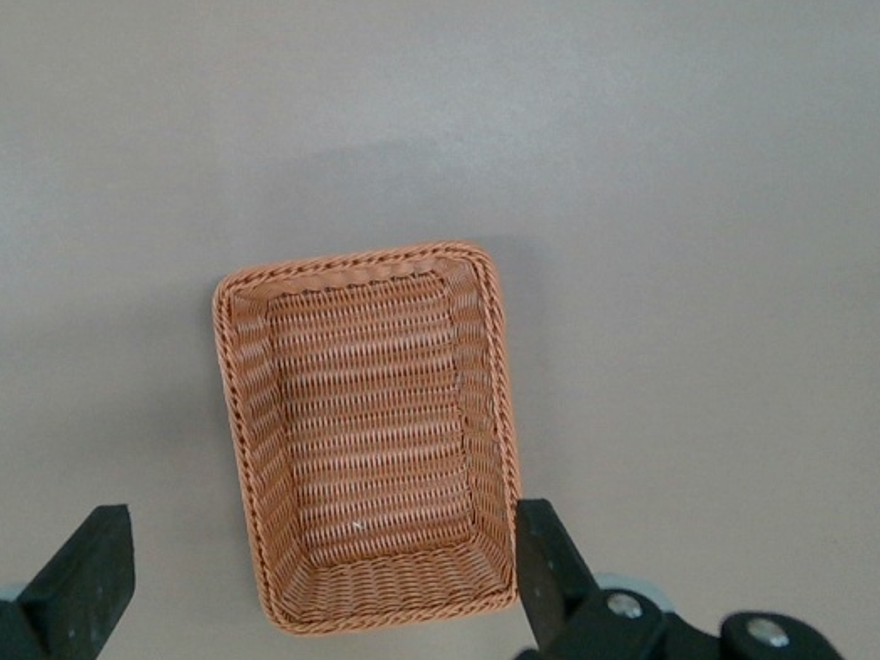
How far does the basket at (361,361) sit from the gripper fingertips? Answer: 44.4 centimeters.
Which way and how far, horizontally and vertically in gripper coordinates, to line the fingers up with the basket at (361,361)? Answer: Right by 0.9 centimeters, down by 7.1 centimeters.
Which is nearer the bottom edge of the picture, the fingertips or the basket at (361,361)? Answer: The fingertips.
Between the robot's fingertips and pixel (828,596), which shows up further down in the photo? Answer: Pixel (828,596).
